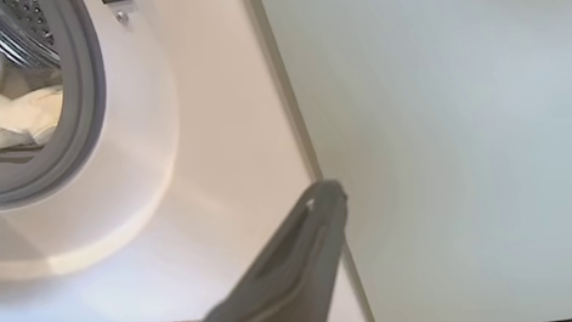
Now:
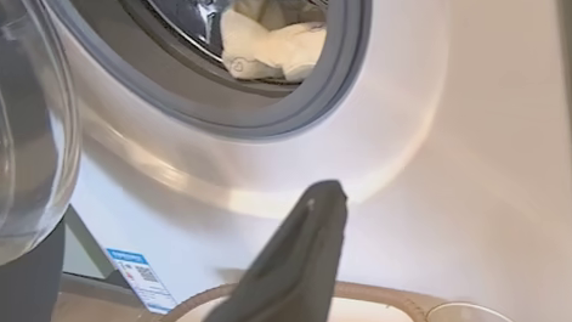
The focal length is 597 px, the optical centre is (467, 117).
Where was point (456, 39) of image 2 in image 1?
[181, 81]
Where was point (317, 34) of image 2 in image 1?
[58, 96]
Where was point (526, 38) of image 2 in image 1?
[240, 72]
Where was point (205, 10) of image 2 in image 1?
out of view
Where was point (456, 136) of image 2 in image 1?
[201, 165]
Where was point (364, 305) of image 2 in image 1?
out of view
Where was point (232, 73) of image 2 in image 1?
out of view
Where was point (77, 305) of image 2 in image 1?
out of view
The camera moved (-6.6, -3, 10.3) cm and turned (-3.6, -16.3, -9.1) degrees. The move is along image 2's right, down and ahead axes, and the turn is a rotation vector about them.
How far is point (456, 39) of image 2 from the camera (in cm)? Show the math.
Match in image 1: (181, 81)
Lens distortion: small
With the camera's turn undone = (181, 81) rotated by (3.6, 16.3, 9.1) degrees = (378, 19)
Parallax in x = 378 − 456 = -78 px
Pixels from centre = 378 − 467 = -89 px
Depth = (focal length × move right − pixels from centre × move ahead) ÷ parallax = (597 × (-6.6) − (-89) × 10.3) ÷ (-78) = (-3940.2 − (-916.7)) ÷ (-78) = -3023.5 ÷ (-78) = 38.8 cm
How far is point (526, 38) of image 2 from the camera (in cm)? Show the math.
Match in image 1: (240, 72)
Lens distortion: small
With the camera's turn undone = (240, 72) rotated by (3.6, 16.3, 9.1) degrees = (430, 17)
Parallax in x = 430 − 526 = -96 px
Pixels from centre = 430 − 467 = -37 px
Depth = (focal length × move right − pixels from centre × move ahead) ÷ parallax = (597 × (-6.6) − (-37) × 10.3) ÷ (-96) = (-3940.2 − (-381.1)) ÷ (-96) = -3559.1 ÷ (-96) = 37.1 cm
